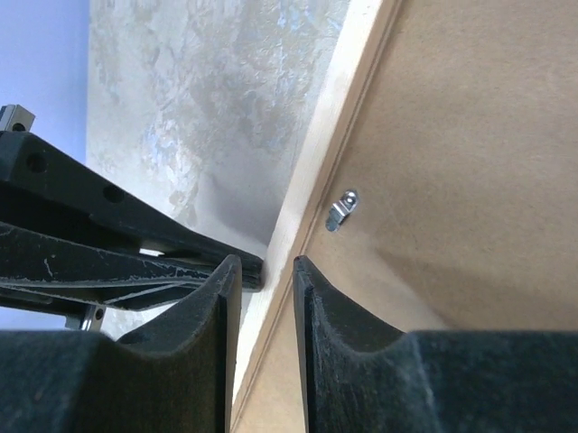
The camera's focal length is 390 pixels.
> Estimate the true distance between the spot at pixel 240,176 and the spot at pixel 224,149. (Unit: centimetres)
approx 2.5 centimetres
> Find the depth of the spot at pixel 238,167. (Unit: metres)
Roughly 0.242 metres from the viewpoint.
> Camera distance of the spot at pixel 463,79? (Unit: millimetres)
I'd estimate 127 millimetres.
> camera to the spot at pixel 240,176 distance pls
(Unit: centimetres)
I'd say 24.2 centimetres.
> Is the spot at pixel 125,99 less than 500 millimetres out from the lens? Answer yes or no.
Yes.
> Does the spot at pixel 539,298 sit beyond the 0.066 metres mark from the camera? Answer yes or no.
Yes.
